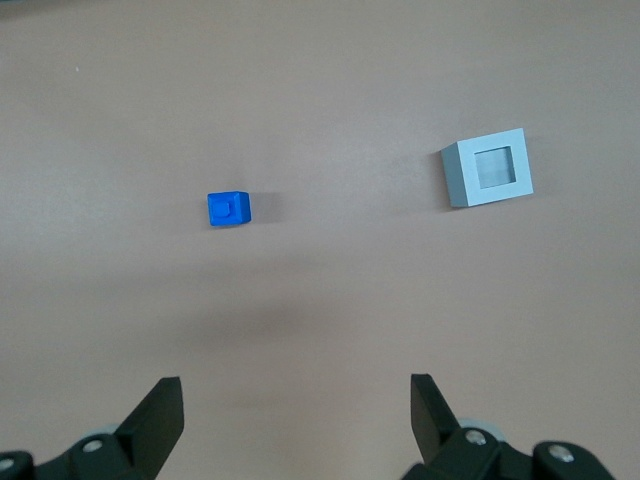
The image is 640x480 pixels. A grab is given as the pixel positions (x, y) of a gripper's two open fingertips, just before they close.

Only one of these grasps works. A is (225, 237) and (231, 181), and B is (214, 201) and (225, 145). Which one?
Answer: A

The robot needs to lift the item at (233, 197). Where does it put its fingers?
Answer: [[207, 211], [252, 206]]

